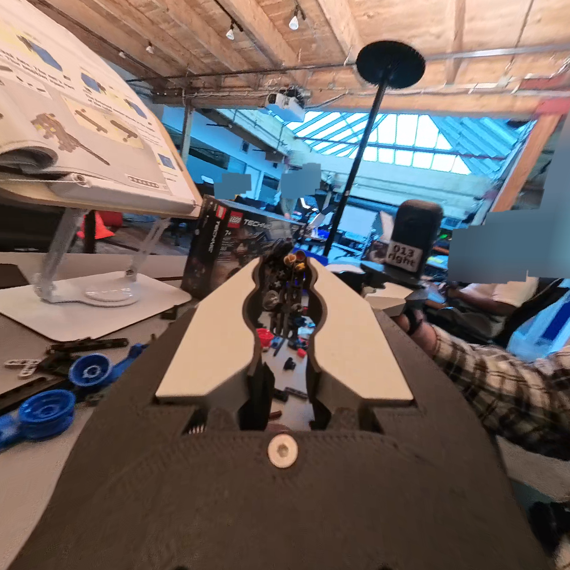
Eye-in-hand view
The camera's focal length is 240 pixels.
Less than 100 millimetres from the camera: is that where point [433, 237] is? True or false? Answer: False.
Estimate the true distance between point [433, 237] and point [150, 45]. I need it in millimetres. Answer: About 7273 millimetres apart.
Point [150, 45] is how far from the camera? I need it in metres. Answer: Approximately 4.868 metres.
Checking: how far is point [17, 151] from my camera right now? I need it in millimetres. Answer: Estimated at 198 millimetres.
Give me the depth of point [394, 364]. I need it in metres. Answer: Roughly 0.072 metres from the viewpoint.
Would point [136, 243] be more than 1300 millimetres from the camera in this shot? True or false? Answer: True.
